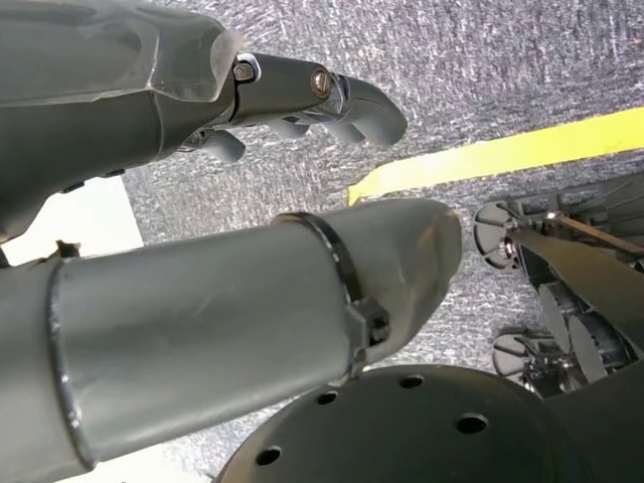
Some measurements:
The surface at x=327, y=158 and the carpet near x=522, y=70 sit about 26 cm from each other.
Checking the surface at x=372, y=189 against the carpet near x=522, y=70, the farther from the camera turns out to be the surface at x=372, y=189.
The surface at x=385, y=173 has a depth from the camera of 58 cm.
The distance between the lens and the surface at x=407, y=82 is 52 cm.
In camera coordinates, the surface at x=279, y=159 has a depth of 66 cm.
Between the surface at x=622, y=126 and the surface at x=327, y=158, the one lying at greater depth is the surface at x=327, y=158.
